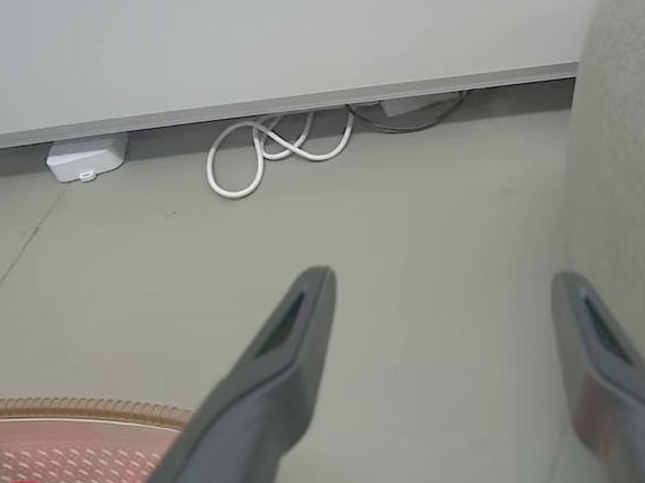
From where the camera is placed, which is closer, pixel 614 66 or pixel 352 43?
pixel 614 66

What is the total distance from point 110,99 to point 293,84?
22.8 centimetres

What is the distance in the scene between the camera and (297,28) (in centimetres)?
63.5

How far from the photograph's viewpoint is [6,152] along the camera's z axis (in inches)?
36.94

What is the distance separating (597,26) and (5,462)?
48.4 cm

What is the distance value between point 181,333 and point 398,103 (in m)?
0.39

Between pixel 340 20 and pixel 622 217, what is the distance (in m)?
0.47

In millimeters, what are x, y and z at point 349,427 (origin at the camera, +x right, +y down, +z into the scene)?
(22, 159, 467)

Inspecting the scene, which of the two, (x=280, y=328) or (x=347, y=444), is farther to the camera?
(x=347, y=444)

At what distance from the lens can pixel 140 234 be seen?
2.363ft

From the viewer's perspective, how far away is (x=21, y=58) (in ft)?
2.36

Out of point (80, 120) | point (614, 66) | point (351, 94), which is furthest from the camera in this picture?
point (80, 120)

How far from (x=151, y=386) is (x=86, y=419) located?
19.8cm

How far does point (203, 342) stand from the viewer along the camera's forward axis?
57.7 cm

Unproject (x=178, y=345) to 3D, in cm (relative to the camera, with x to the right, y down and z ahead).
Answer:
(-14.0, 10.5, 58.5)

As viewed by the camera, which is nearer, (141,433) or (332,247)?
(141,433)

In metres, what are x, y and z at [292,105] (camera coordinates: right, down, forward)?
(-0.036, -0.169, 0.713)

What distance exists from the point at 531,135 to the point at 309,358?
64.6 centimetres

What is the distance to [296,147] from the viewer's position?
2.456ft

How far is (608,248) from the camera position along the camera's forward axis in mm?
251

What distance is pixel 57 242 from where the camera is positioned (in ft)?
2.46

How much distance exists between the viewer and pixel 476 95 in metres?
0.74

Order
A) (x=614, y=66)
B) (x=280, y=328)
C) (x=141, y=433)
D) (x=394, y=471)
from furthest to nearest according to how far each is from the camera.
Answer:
(x=394, y=471) > (x=141, y=433) > (x=614, y=66) > (x=280, y=328)
